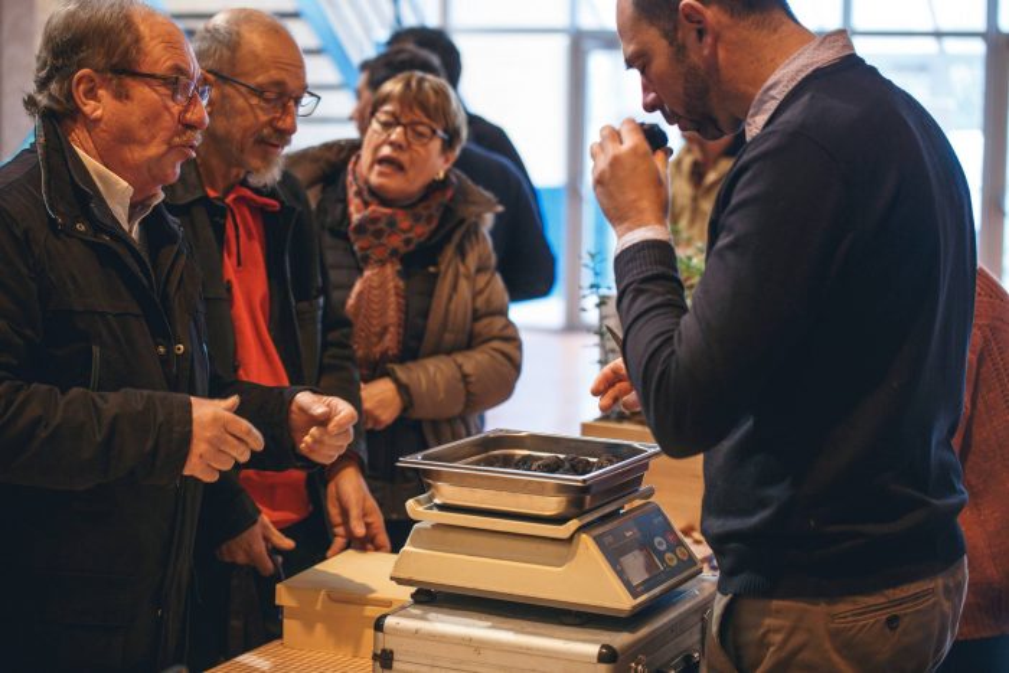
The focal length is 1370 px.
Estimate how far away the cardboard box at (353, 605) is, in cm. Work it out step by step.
Edge pixels: (276, 590), (413, 590)
True span ≈ 22.0 cm
Span in the image = 413 − 276 = 137 px
Distance = focal length × true span / span in the image = 1370 × 22.0 / 137 = 220.0 cm
